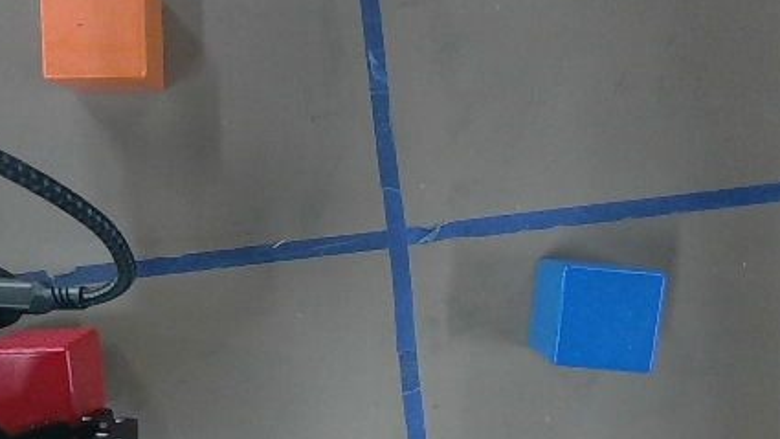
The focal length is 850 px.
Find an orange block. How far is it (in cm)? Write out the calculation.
Pixel: (100, 17)
Edges: (43, 32), (162, 32)
Apparent size = 162 - 43 = 119 px
Real size ≈ 5.7 cm
Depth = focal length * real size / apparent size = 850 * 5.7 / 119 = 40.7 cm
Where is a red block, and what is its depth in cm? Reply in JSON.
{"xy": [39, 379], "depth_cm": 39.8}
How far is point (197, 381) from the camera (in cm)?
46.8
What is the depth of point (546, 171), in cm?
45.0
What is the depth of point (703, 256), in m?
0.453
